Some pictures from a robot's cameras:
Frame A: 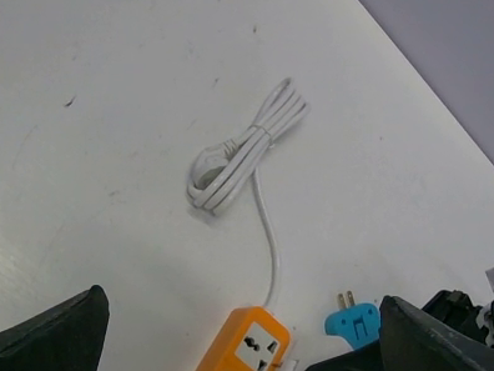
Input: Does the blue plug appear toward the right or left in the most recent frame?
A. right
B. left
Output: A.
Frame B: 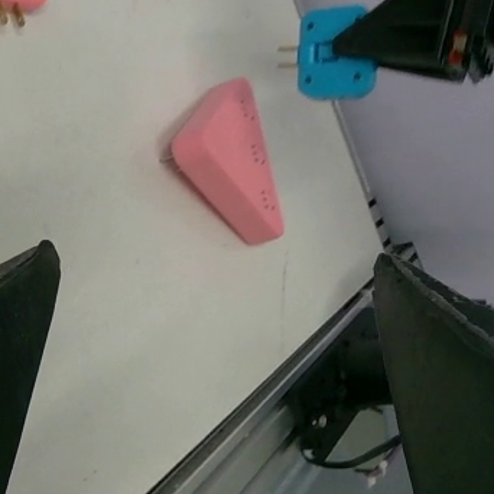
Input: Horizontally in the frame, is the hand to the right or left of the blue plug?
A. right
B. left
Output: B.
